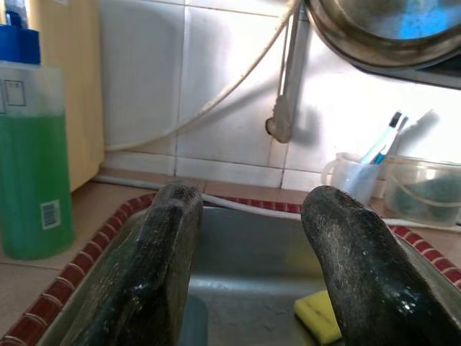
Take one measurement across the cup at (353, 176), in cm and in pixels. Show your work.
Physical span ~ 8.0 cm
Opposite edges: (327, 164), (374, 185)
Span in pixels = sqrt((374 - 327)**2 + (185 - 164)**2) = 51 px
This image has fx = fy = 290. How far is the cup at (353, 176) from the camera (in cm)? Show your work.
Depth = focal length * physical span / span in pixels = 290 * 8.0 / 51 = 45.5 cm
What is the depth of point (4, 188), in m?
0.242
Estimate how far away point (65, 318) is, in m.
0.234
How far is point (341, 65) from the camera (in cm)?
45.8
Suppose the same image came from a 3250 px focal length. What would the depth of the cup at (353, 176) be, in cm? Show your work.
Depth = focal length * physical span / span in pixels = 3250 * 8.0 / 51 = 509.8 cm
